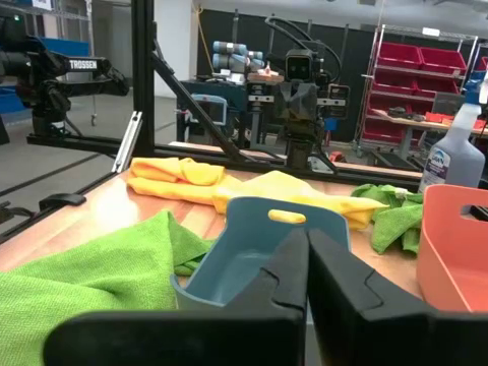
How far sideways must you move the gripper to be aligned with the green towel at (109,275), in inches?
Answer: left by 6.6
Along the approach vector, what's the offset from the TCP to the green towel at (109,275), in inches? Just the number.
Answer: 6.2
